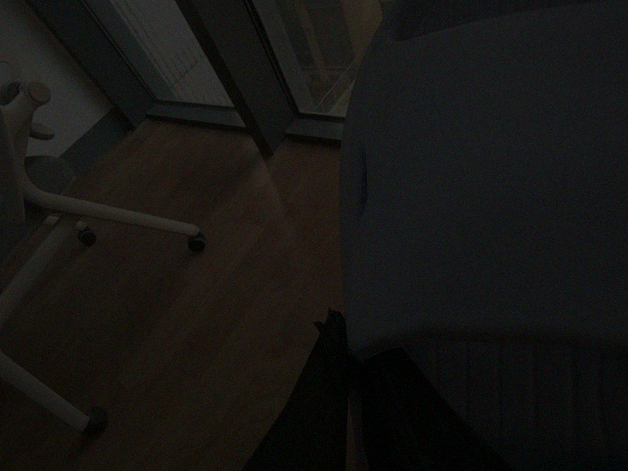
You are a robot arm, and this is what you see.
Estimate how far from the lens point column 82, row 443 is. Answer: 0.865 metres
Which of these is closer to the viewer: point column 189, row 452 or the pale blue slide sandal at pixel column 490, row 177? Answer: the pale blue slide sandal at pixel column 490, row 177
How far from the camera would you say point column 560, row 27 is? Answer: 0.075 metres
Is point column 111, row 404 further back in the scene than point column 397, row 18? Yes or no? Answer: yes
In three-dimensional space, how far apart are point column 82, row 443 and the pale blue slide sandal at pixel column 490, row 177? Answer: 1.071 metres
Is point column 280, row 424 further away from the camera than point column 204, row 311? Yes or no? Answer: no
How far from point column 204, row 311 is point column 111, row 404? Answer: 0.293 metres
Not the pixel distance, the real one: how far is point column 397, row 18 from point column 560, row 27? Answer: 0.066 metres
